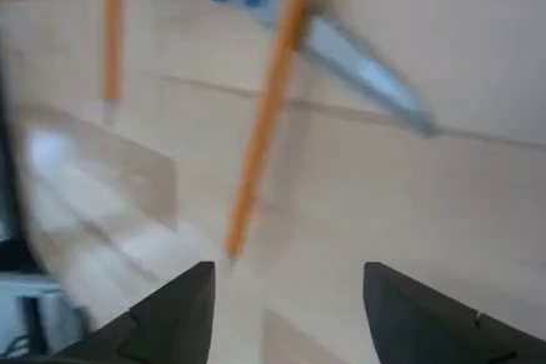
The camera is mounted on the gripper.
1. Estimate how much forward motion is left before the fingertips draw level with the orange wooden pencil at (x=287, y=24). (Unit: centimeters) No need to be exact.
5 cm.
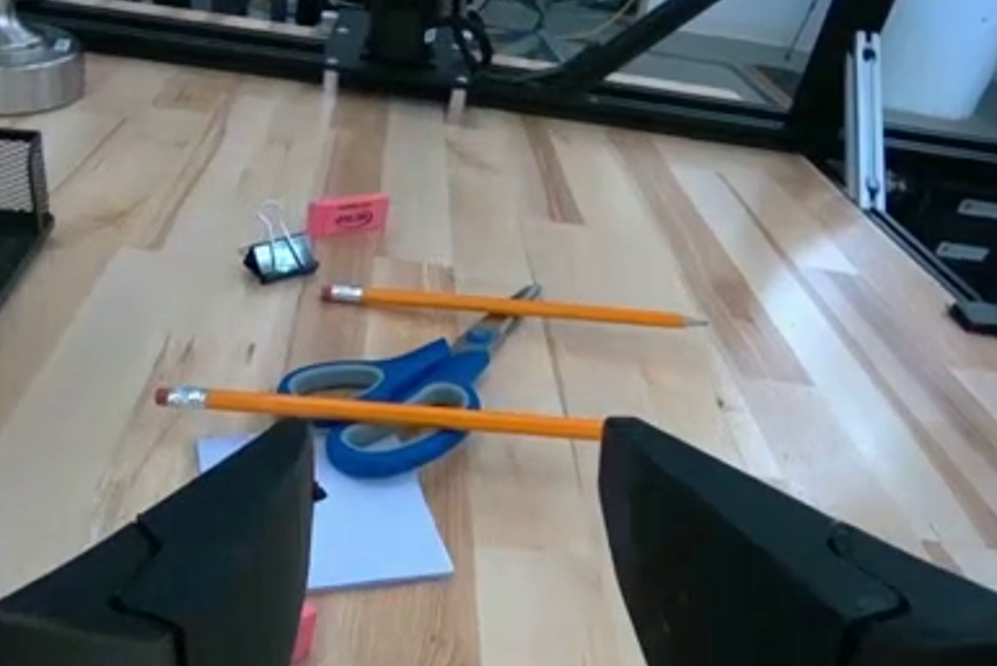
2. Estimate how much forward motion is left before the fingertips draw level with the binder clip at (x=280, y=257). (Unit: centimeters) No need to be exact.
32 cm.
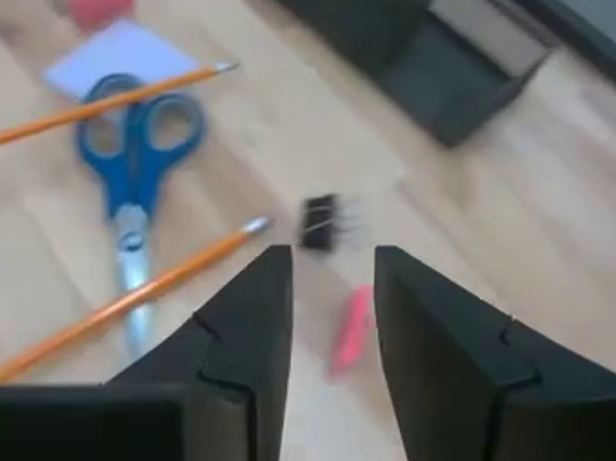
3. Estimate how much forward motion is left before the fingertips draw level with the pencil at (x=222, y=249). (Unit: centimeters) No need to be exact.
20 cm.
